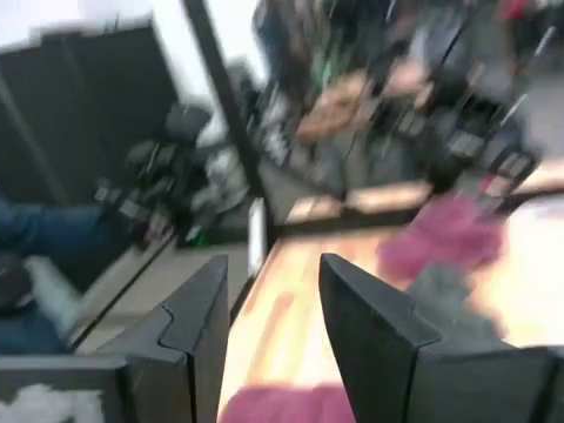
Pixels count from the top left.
### From where the camera stands, is the surface at (112, 241) or the surface at (80, 134) closer?
The surface at (112, 241)

### distance camera the surface at (162, 259)
[centimeters]
301.6 centimetres

### Can you measure the surface at (458, 316) to the surface at (524, 330) in centimeters?
10.6 centimetres

### What's the distance from my viewpoint to the surface at (355, 254) in centimeters?
75.5 centimetres

### The surface at (31, 121) to the surface at (112, 241), how far in centimeters?
208.9 centimetres

### how far between the surface at (355, 254) and the surface at (80, 134)
[centimeters]
253.3 centimetres

### Say the depth of the surface at (31, 121). [centimeters]
232.5 centimetres

